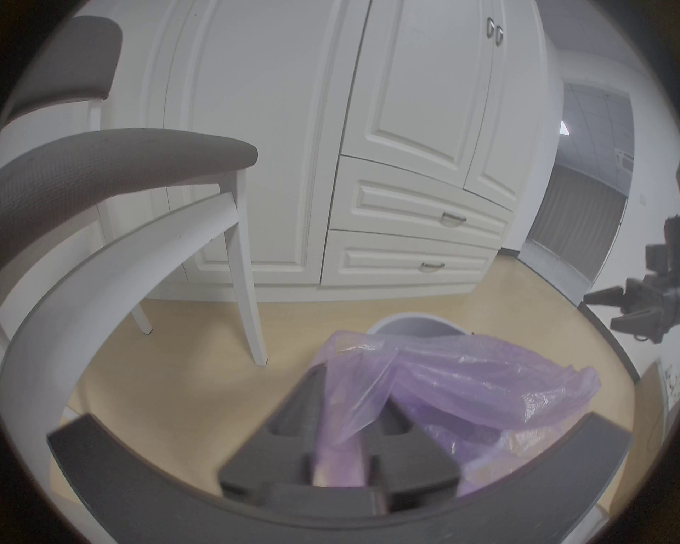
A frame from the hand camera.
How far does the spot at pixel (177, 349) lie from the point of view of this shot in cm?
35.7 cm.
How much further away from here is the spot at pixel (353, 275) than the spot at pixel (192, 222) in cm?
44.4 cm.
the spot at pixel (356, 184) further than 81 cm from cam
No.
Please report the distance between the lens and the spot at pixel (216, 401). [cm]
29.4 cm.
